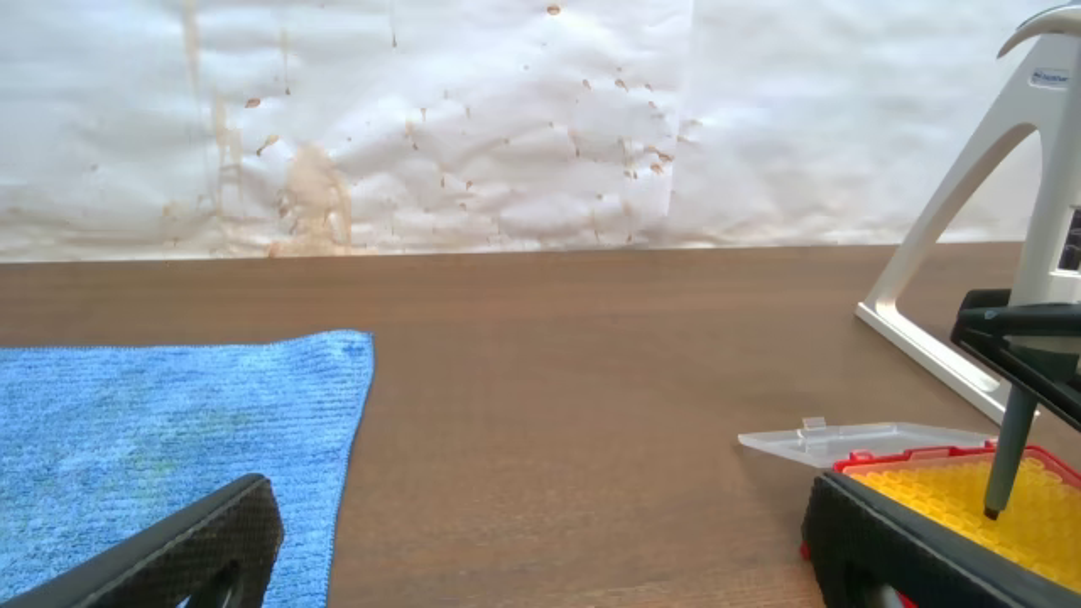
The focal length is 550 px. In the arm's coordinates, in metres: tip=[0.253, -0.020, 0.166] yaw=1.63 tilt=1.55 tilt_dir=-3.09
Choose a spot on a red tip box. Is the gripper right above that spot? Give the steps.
Red tip box: pixel (955, 495)
Where the gripper would land: below the image
Offset right in the image ~ 0.201 m
Offset up in the image ~ 0.128 m
Image right, in the arm's axes = (cos(yaw), sin(yaw)) = (cos(1.63), sin(1.63)) = (-0.059, 0.998)
Image up, in the arm's axes = (-sin(yaw), cos(yaw)) = (-0.998, -0.059)
Move = offset right * image right + offset up * image up = 0.201 * (-0.059, 0.998) + 0.128 * (-0.998, -0.059) = (-0.140, 0.193) m
Target = tip + move = (0.253, -0.020) + (-0.140, 0.193) = (0.113, 0.173) m
Length of the move = sqrt((-0.140)**2 + 0.193**2) = 0.238 m
Lined up (within 0.02 m)? 0.238 >= 0.02, so no
